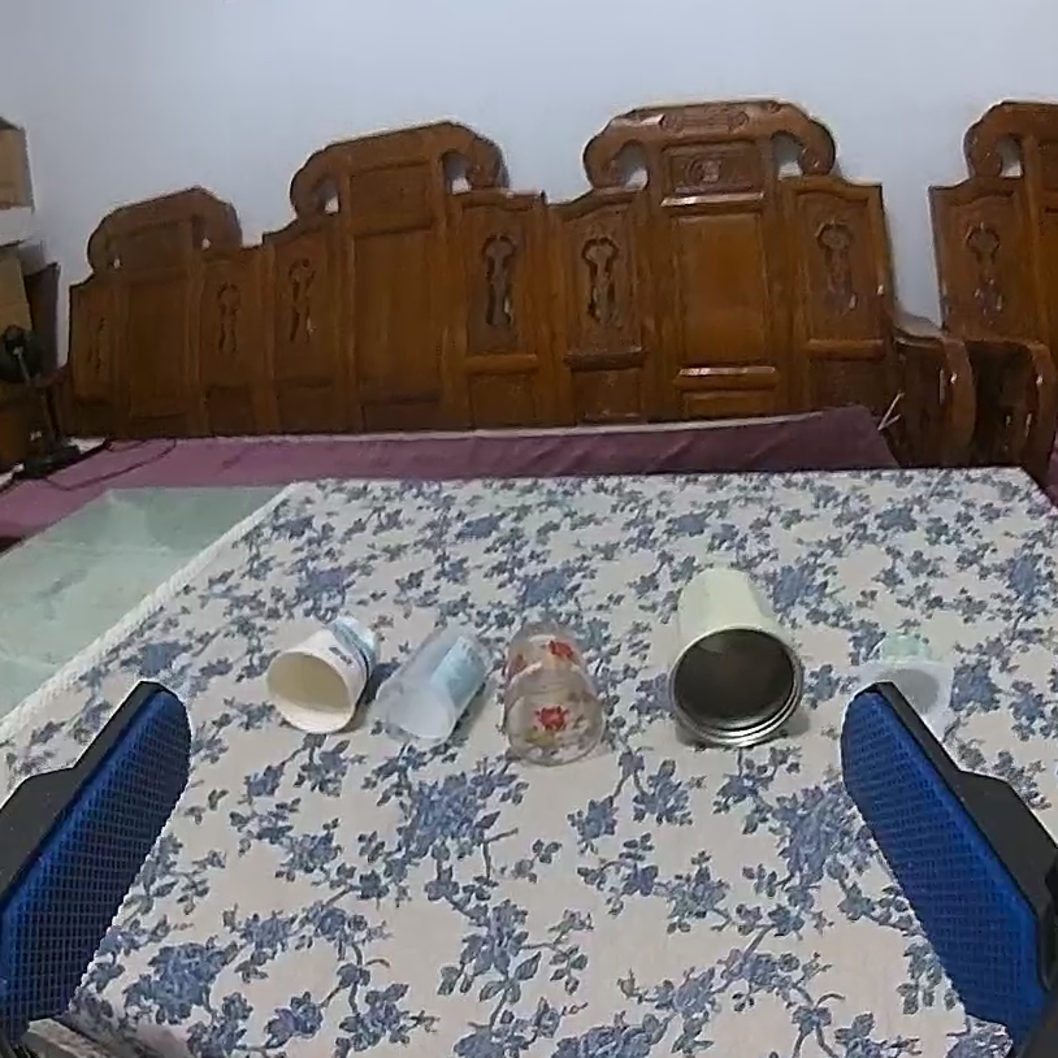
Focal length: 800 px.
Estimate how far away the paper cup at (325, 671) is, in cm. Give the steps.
Actual size ≈ 6.6 cm
Endpoints: (303, 639), (354, 713)
Apparent size = √((354 − 303)² + (713 − 639)²) = 90 px
Distance from the camera = focal length × actual size ÷ apparent size = 800 × 6.6 ÷ 90 = 58.7 cm
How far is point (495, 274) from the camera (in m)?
1.682
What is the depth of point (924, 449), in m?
1.121
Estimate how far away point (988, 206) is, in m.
1.367
